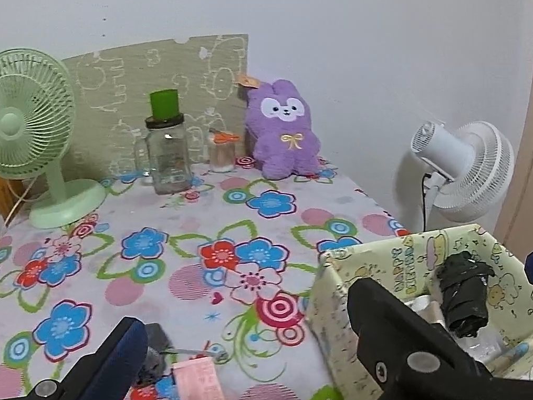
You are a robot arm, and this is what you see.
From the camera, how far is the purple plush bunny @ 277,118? Roughly 61.3 centimeters.
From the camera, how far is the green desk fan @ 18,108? Roughly 33.2 centimeters.
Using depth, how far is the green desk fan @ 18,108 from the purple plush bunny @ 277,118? They're about 47.2 centimeters apart.
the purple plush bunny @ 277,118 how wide Close to 11.7 centimeters.
